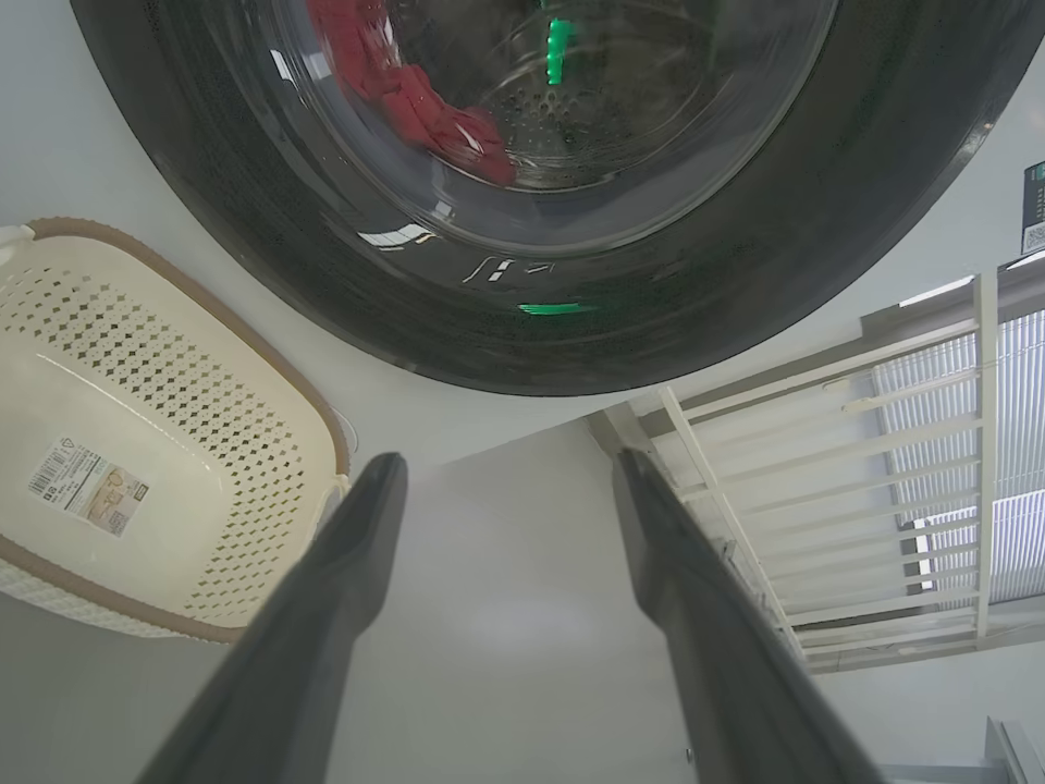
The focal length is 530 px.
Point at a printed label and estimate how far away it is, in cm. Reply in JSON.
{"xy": [85, 486], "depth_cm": 40.6}
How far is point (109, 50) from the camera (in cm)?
27.3
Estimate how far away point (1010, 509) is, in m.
1.670
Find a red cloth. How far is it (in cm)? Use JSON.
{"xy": [447, 129], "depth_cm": 39.2}
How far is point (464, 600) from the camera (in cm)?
77.9
